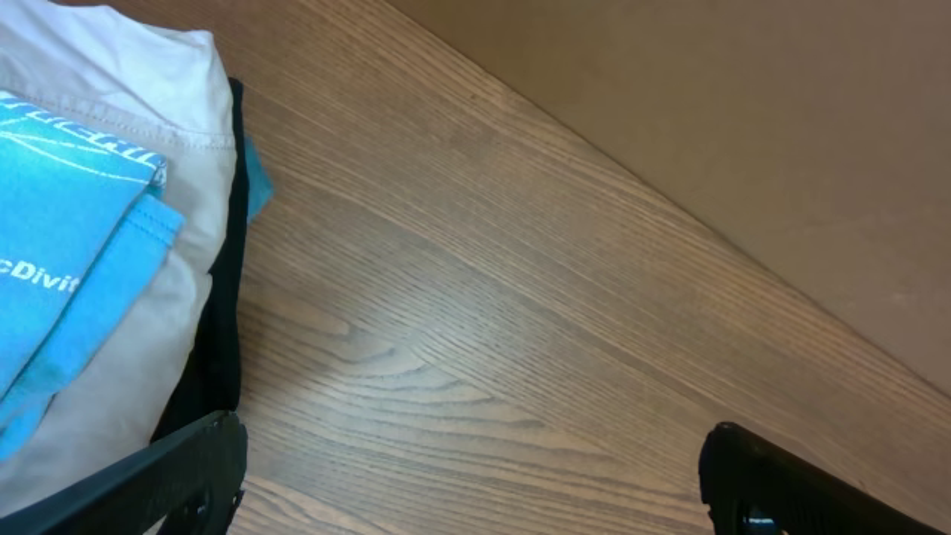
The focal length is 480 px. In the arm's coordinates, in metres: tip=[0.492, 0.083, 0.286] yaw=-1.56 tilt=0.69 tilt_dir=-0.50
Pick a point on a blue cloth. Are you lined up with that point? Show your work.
Blue cloth: at (130, 260)
Spot straight below the gripper: (332, 358)
Gap right in the image ≈ -0.101 m
Gap up in the image ≈ 0.051 m
Image right, in the arm's axes = (cos(yaw), sin(yaw)) = (cos(-1.56), sin(-1.56)) = (0.011, -1.000)
Image up, in the arm's axes = (-sin(yaw), cos(yaw)) = (1.000, 0.011)
Move = gap right × image right + gap up × image up = -0.101 × (0.011, -1.000) + 0.051 × (1.000, 0.011) = (0.050, 0.102) m
Target = tip + move = (0.492, 0.083) + (0.050, 0.102) = (0.542, 0.185) m
Distance to move = √(0.050² + 0.102²) = 0.114 m
Lined up (within 0.02 m)? 0.114 ≥ 0.02, so no
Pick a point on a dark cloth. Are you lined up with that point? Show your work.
Dark cloth: at (205, 393)
Spot straight below the gripper: (332, 358)
Gap right in the image ≈ -0.077 m
Gap up in the image ≈ -0.016 m
Image right, in the arm's axes = (cos(yaw), sin(yaw)) = (cos(-1.56), sin(-1.56)) = (0.011, -1.000)
Image up, in the arm's axes = (-sin(yaw), cos(yaw)) = (1.000, 0.011)
Move = gap right × image right + gap up × image up = -0.077 × (0.011, -1.000) + (-0.016) × (1.000, 0.011) = (-0.017, 0.077) m
Target = tip + move = (0.492, 0.083) + (-0.017, 0.077) = (0.475, 0.160) m
Distance to move = √((-0.017)² + 0.077²) = 0.079 m
Lined up (within 0.02 m)? 0.079 ≥ 0.02, so no
